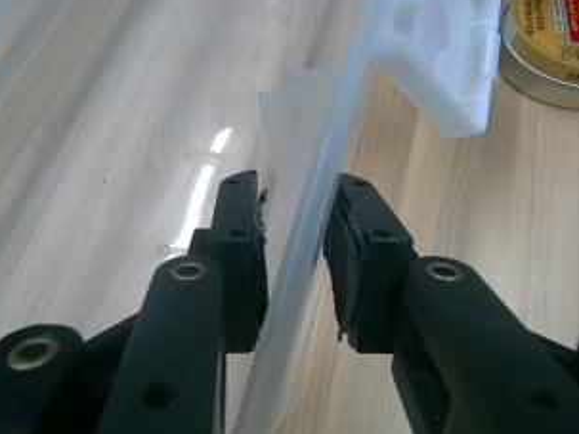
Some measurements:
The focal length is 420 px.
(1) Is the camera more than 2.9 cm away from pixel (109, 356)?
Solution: yes
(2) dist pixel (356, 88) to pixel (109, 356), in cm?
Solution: roughly 7.6 cm
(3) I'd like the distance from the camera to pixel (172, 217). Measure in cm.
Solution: Roughly 19.0 cm.
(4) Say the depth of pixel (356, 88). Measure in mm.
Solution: I'd say 97 mm.
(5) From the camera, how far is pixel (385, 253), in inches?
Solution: About 3.2 in.
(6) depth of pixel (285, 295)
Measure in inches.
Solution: Looks like 3.5 in.
